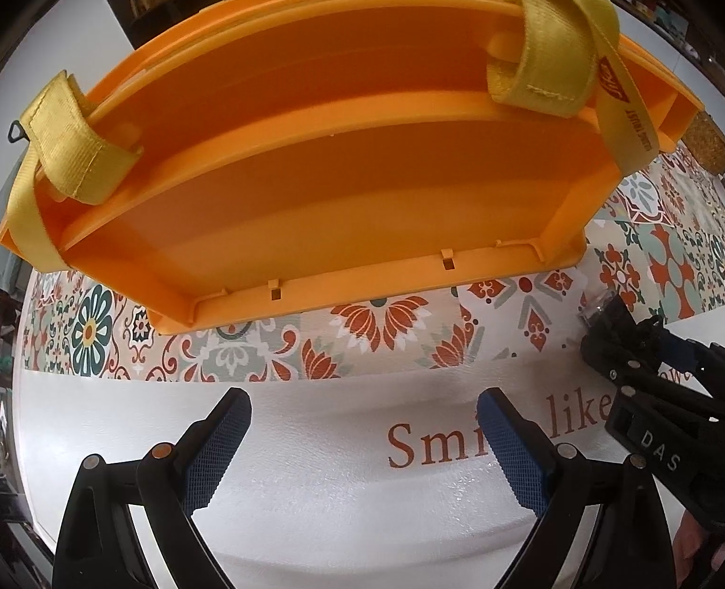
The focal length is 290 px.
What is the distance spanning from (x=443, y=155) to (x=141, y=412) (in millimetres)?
239

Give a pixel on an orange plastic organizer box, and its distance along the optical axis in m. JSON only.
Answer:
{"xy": [319, 177], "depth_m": 0.089}

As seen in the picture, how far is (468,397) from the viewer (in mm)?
140

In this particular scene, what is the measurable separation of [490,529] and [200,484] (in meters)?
0.15

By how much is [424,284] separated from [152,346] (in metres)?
0.19

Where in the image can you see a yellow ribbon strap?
(537, 60)

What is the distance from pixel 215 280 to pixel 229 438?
8.7cm

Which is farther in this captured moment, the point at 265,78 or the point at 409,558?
the point at 409,558

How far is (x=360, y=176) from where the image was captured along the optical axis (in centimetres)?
9.2

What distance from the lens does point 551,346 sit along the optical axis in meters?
0.14

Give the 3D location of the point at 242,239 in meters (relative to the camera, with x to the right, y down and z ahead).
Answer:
(-0.051, -0.024, 0.114)

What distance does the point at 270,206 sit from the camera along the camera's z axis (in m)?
0.10

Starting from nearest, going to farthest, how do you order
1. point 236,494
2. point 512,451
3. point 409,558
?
point 512,451
point 409,558
point 236,494

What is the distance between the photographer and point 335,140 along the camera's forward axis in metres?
0.07

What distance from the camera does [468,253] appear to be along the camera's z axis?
151 millimetres

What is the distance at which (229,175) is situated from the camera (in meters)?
0.08

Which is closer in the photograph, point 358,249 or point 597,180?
point 597,180

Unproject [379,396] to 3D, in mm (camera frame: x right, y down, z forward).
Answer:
(9, 54, 145)

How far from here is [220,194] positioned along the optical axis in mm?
85
